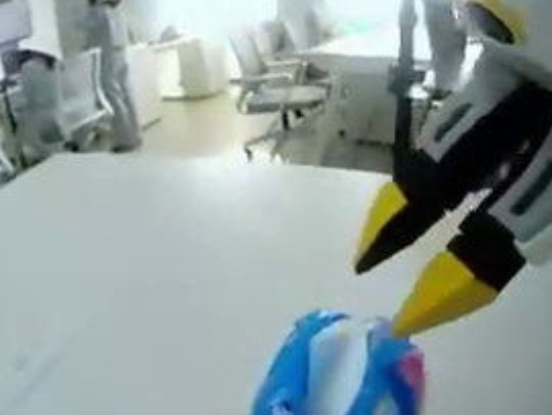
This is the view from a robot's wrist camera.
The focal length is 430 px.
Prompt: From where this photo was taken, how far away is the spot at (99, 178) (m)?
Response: 0.769

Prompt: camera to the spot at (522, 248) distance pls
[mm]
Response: 145

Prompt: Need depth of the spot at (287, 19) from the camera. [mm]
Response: 3301

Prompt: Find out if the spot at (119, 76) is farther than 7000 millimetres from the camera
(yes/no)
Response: no

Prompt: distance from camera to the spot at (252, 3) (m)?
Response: 4.595

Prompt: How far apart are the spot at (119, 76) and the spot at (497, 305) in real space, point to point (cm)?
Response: 331.6

